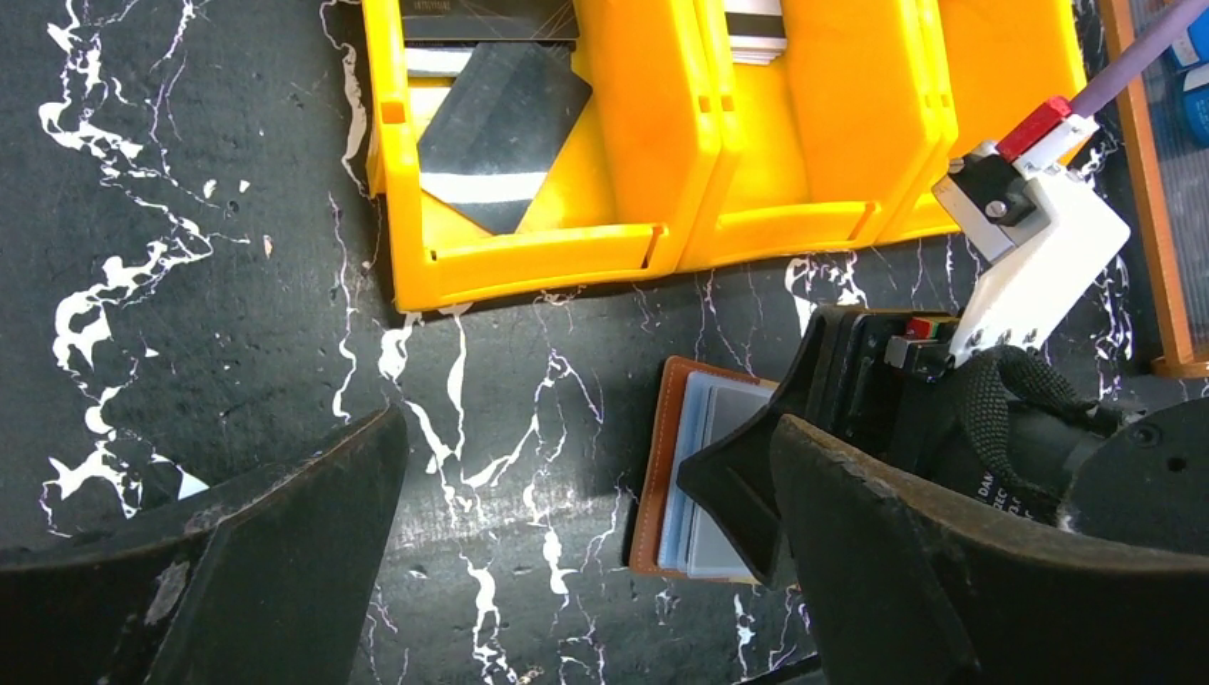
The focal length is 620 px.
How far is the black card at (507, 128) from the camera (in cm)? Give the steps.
Real span: about 5.4 cm
Edge pixels: (447, 95), (557, 156)
Span in the image = sqrt((557 - 447)^2 + (156 - 95)^2) = 126 px
Distance from the camera = focal length * real span / span in the image = 620 * 5.4 / 126 = 26.6 cm
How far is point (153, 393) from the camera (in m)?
0.22
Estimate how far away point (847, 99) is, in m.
0.31
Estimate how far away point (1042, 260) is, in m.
0.18
